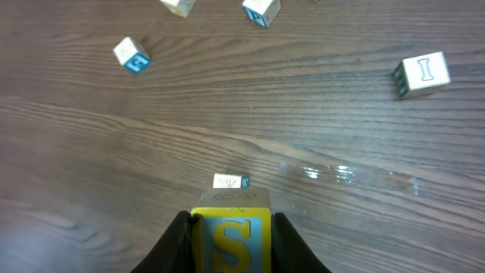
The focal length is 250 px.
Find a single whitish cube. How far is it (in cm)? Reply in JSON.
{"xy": [230, 182], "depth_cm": 25.4}
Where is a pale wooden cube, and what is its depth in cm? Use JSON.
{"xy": [230, 236], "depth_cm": 8.3}
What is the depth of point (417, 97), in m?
0.239
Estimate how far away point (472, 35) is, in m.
0.232
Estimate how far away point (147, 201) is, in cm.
32.1
